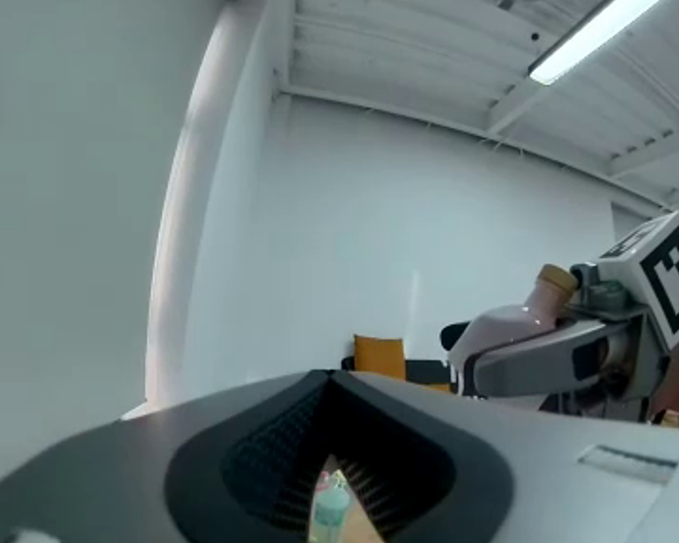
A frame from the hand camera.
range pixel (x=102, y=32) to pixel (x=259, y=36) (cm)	101.2
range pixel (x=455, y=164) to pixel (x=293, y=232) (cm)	159.7
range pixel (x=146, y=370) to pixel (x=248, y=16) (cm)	172.6
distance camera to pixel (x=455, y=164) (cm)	238.8
